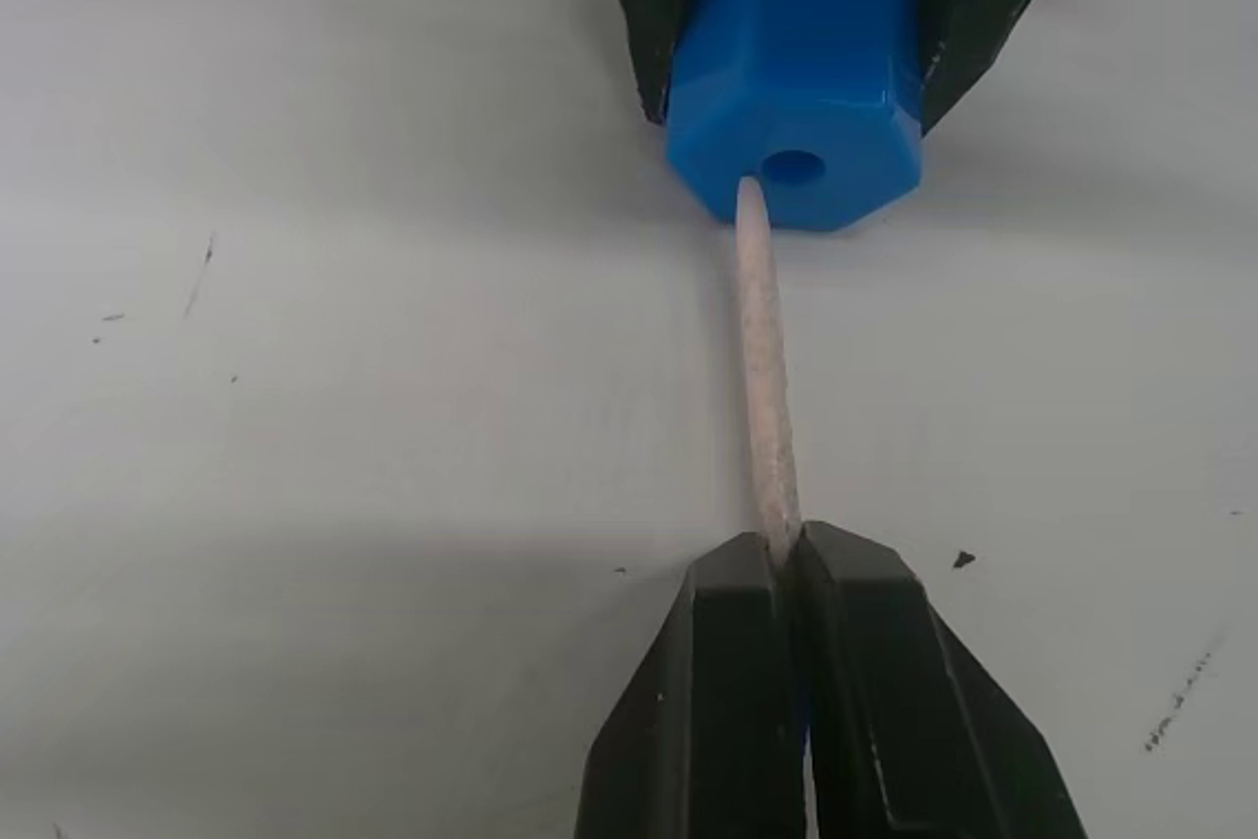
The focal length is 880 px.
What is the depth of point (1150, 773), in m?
0.108
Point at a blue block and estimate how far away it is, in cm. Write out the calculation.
Position in the image: (797, 85)
Edge pixels: (672, 89), (919, 89)
Apparent span = 919 − 672 = 247 px
True span ≈ 2.9 cm
Distance from the camera = focal length × true span / apparent span = 880 × 2.9 / 247 = 10.3 cm
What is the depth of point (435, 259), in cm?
11.3
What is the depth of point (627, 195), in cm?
11.9
